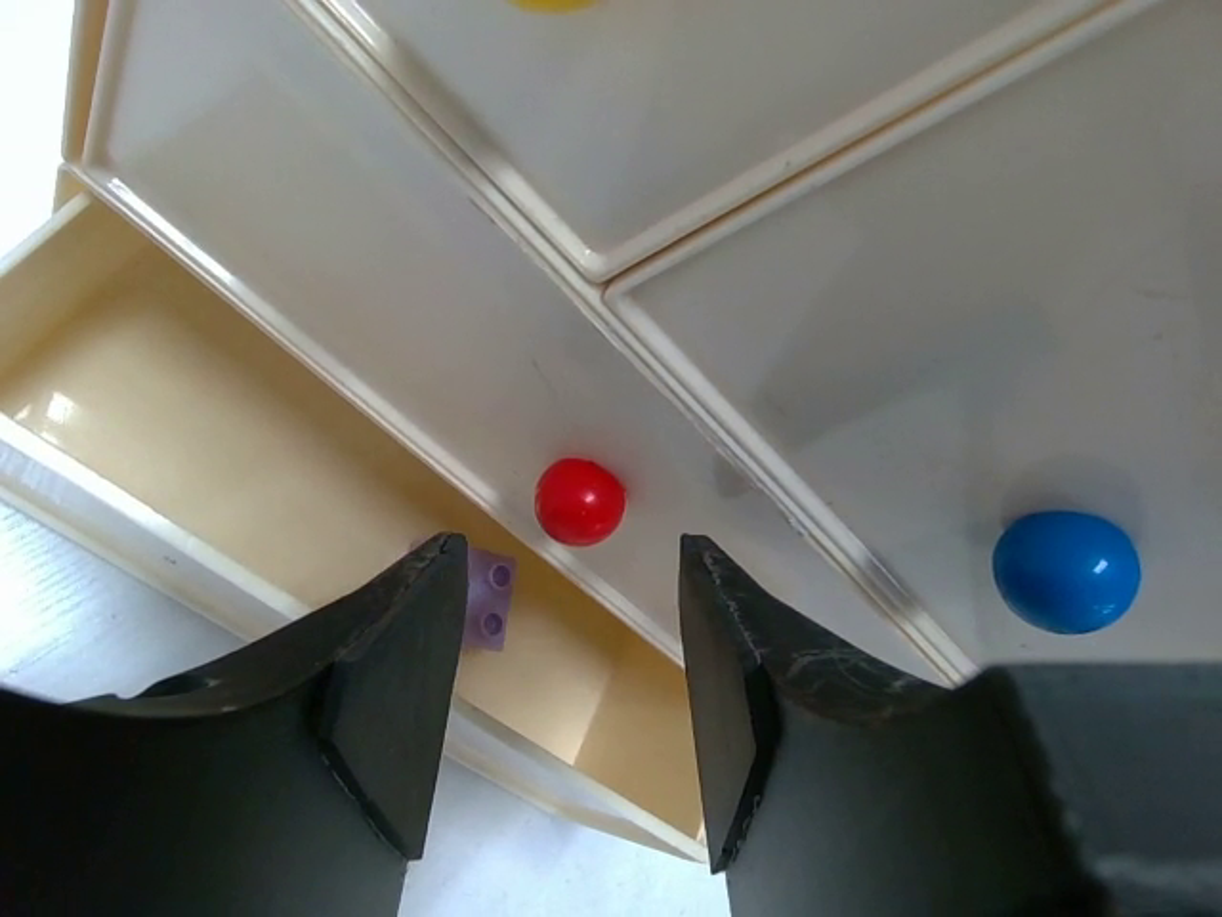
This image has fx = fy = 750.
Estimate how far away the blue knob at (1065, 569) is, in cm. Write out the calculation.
Actual span ~ 1.9 cm
Edges: (1065, 511), (1065, 635)
Span in the image = 635 - 511 = 124 px
Distance = focal length * actual span / span in the image = 750 * 1.9 / 124 = 11.5 cm
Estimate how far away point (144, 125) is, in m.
0.134
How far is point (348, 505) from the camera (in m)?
0.246
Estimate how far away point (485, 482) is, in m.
0.183
